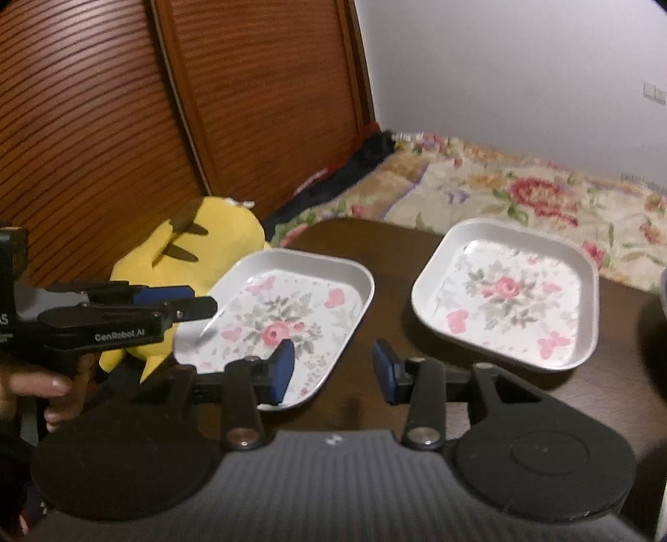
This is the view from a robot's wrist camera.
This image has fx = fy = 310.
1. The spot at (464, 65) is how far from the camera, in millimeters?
1304 millimeters
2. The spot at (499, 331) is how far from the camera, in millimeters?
201 millimeters
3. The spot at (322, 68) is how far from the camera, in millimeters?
874 millimeters
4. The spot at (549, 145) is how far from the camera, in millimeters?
1309 millimeters
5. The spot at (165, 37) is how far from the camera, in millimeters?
437 millimeters
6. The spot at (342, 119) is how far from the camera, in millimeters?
1045 millimeters
